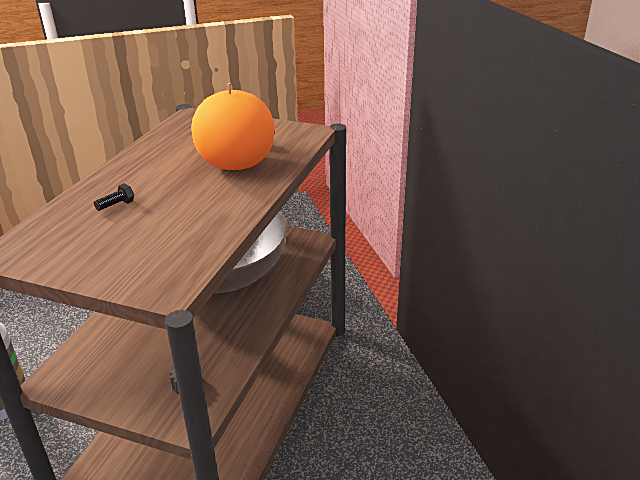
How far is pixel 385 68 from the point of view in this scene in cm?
178.5

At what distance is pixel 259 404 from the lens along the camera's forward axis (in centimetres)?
75.5

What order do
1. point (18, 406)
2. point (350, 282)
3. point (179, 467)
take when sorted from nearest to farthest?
point (18, 406) < point (179, 467) < point (350, 282)

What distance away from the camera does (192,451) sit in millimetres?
512

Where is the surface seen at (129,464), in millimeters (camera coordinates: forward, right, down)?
(688, -204, 240)

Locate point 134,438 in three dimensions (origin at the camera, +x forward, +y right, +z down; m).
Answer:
(0.549, -0.158, 0.169)

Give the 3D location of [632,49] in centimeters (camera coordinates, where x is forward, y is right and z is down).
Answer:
(313.6, 152.5, -93.0)

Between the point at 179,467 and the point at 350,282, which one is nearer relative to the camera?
the point at 179,467

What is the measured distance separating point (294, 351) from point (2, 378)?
364 mm

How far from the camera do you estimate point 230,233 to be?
535 mm

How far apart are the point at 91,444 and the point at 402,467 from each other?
1.125 ft

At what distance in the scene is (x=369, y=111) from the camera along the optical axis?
196.1 centimetres

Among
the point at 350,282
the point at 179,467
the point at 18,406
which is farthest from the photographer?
the point at 350,282

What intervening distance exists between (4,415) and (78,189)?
331 mm

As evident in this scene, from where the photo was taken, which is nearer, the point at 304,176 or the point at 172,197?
the point at 172,197

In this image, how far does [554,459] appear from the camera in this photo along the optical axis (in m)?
0.960

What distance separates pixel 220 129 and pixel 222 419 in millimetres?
256

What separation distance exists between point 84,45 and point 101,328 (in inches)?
22.19

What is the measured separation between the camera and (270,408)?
0.749 meters

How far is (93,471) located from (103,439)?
42 mm

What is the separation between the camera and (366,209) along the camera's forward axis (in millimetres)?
2155

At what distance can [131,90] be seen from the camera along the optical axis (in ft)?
3.552

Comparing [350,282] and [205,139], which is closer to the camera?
[205,139]
